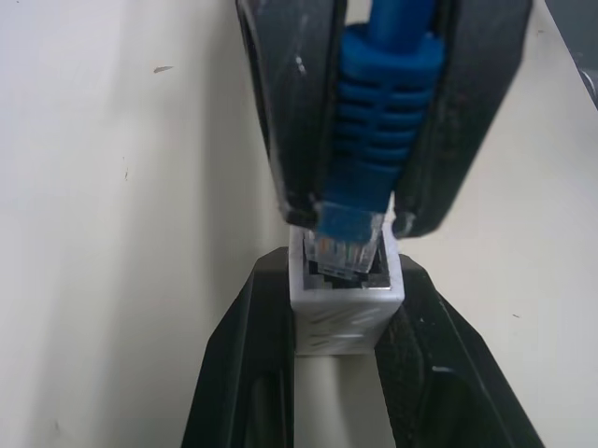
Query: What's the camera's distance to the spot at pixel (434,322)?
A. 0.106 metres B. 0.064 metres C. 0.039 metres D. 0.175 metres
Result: B
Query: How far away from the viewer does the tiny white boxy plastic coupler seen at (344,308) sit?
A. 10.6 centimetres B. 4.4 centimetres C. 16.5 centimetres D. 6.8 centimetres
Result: D
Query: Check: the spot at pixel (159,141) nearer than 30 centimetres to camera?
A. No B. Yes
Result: B
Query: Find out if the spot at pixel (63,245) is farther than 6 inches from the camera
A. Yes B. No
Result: B
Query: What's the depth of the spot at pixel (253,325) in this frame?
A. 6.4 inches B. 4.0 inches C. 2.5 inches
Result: C
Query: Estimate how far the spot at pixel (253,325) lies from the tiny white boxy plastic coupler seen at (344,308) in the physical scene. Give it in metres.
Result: 0.017 metres.
